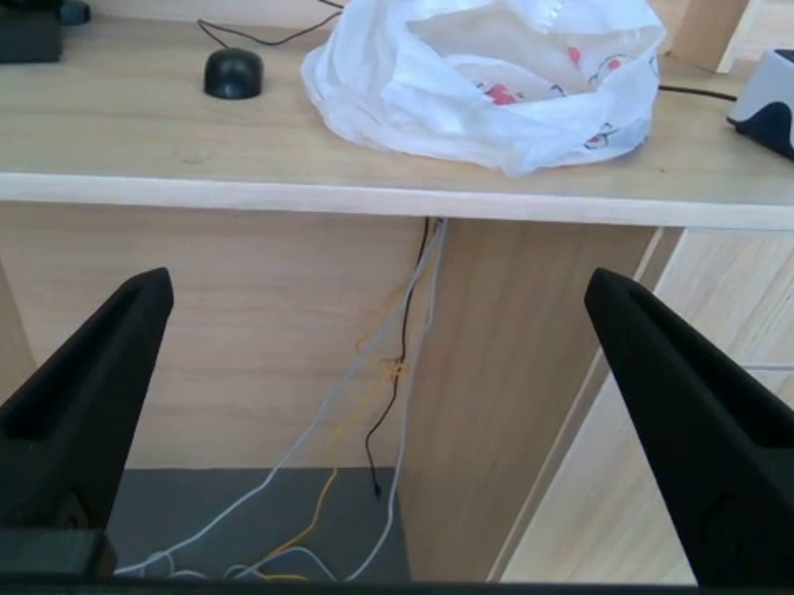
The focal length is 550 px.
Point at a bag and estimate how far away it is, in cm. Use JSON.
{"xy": [493, 75], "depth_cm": 56.0}
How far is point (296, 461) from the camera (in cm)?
129.6
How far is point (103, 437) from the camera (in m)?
0.093
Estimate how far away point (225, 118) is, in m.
0.447
